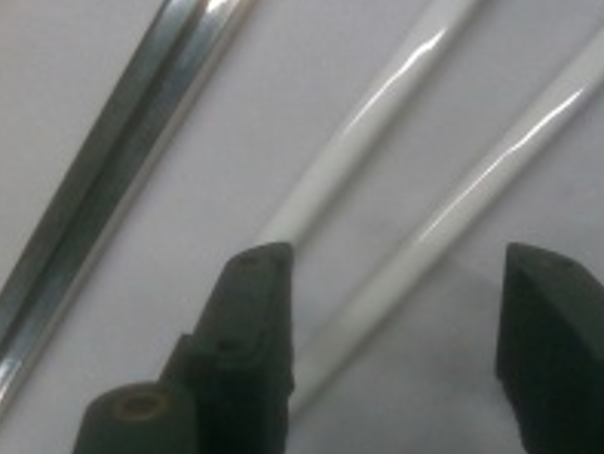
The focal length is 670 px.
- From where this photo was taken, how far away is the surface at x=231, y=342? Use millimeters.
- 74 millimeters.
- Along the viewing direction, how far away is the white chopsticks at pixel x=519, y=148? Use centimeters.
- 12.0 centimeters.
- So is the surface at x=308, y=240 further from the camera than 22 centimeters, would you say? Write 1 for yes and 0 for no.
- 0
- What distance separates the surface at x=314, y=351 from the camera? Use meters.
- 0.122 meters.
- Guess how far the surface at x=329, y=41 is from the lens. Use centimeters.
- 12.7 centimeters.
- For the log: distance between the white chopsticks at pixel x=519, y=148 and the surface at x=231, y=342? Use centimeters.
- 7.2 centimeters.
